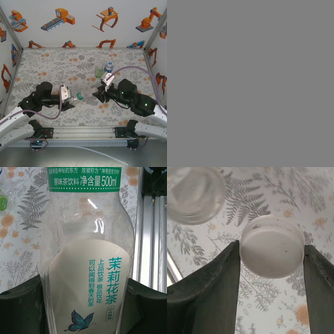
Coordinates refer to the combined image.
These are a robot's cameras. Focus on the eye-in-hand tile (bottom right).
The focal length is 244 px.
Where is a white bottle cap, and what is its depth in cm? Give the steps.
Location: (271, 245)
Edges: (266, 277), (278, 217)
Span in the image = sqrt((278 - 266)^2 + (277 - 217)^2) = 61 px
Real span ≈ 3.7 cm
Distance from the camera = focal length * real span / span in the image = 244 * 3.7 / 61 = 14.8 cm
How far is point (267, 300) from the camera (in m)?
0.407
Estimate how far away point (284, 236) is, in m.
0.135
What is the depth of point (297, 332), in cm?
38.9
